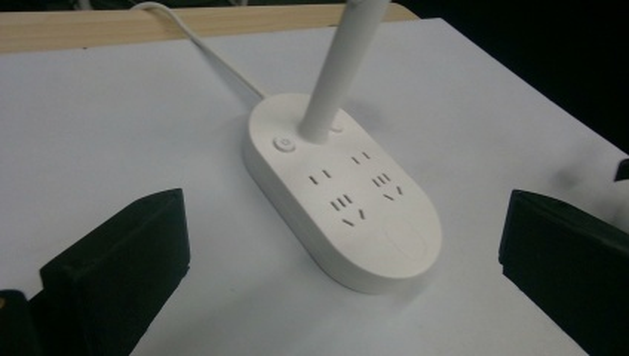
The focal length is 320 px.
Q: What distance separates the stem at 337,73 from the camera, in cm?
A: 20 cm
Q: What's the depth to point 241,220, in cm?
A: 22 cm
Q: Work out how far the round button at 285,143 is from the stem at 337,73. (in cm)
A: 6 cm
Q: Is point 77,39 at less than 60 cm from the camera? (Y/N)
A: Y
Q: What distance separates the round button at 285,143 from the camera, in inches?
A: 9 in
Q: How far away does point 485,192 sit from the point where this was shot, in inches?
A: 13 in
